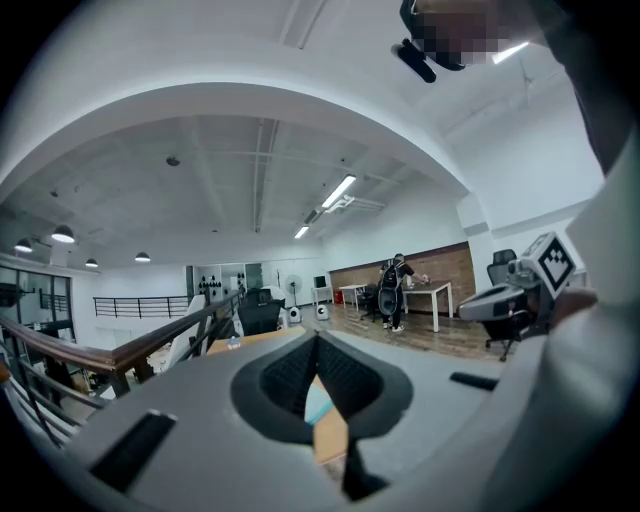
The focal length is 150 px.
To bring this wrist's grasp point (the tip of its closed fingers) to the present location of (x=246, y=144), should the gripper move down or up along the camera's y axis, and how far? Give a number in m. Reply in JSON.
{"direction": "up", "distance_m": 1.971}

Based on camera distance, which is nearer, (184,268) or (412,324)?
(412,324)

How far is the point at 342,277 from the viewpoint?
5723 mm

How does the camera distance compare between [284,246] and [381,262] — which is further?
[284,246]

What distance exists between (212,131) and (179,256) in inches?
187.50

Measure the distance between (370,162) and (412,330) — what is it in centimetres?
337.9

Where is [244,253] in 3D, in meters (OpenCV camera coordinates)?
(-2.816, -0.099, 5.428)

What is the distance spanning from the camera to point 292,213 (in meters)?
4.834

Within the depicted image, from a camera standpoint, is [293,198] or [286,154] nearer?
[286,154]

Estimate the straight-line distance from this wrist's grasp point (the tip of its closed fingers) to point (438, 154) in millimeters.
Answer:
2212

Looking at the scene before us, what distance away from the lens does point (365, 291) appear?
4.324 m

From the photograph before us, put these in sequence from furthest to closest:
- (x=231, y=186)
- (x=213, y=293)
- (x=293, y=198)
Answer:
(x=213, y=293) → (x=293, y=198) → (x=231, y=186)

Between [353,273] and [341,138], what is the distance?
4.042 m

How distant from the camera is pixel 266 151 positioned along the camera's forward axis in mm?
2259

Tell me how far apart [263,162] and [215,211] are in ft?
8.329

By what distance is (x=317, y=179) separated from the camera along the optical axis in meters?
3.309

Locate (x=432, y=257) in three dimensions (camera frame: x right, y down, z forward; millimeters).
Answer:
(2451, 31, 2779)

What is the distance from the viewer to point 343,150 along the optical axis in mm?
2464

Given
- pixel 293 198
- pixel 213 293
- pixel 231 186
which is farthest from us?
pixel 213 293

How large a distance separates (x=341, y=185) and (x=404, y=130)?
1.800m

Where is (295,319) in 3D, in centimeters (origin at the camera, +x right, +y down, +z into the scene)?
(-63.1, 177.6, 399.8)

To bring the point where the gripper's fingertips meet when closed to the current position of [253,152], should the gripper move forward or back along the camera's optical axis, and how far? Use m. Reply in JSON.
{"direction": "forward", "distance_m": 1.752}

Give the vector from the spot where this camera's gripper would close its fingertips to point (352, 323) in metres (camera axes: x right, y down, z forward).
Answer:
(0.819, 1.574, 3.291)

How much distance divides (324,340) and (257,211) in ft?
15.774

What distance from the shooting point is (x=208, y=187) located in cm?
286.3

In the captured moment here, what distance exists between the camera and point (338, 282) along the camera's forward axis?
19.592 ft

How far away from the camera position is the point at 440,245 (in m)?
2.578
